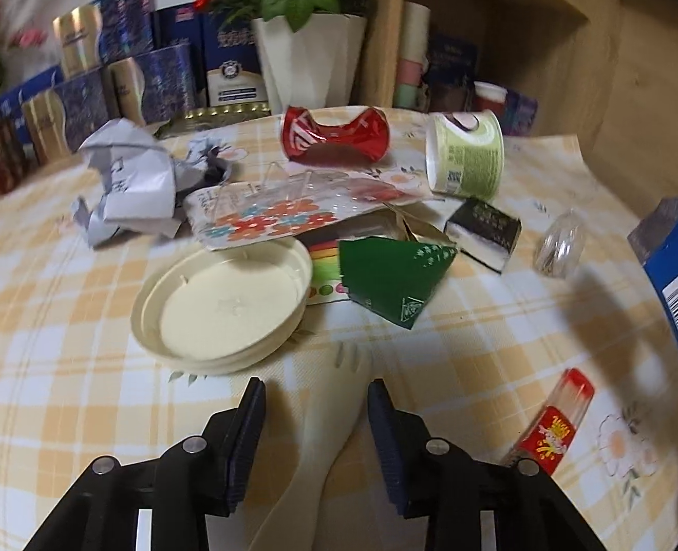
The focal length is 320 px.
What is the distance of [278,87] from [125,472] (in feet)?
1.598

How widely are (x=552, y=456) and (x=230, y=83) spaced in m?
0.738

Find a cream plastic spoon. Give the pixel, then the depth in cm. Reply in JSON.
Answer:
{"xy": [317, 457], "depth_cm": 10.5}

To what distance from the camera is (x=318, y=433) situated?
11.3 centimetres

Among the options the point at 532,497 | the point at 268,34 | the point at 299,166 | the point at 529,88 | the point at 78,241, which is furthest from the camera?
the point at 529,88

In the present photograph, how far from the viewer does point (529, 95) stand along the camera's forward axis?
549mm

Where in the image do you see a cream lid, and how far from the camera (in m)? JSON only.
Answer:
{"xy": [222, 308], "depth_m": 0.156}

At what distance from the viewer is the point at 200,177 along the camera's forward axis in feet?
0.677

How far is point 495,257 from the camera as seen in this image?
0.190 m

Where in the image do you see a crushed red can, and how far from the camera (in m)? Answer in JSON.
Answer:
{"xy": [335, 133], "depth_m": 0.261}

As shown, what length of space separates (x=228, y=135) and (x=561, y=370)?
40.3cm

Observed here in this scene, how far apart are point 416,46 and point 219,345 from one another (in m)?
0.500

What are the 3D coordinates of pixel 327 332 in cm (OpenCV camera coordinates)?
(-0.5, 2.8, 15.1)

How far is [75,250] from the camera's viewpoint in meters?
0.183

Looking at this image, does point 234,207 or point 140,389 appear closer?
point 140,389

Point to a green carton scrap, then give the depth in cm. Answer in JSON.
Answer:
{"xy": [392, 277], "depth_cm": 13.6}

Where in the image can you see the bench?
[35, 354]

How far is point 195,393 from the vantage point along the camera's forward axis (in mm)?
120

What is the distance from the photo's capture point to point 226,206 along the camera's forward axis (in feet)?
0.650

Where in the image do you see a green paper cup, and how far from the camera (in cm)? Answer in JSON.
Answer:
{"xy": [466, 151], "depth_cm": 21.7}

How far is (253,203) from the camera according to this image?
0.201 meters

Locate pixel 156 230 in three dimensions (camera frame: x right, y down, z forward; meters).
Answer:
(-0.115, -0.031, 0.176)

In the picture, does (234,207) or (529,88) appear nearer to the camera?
(234,207)
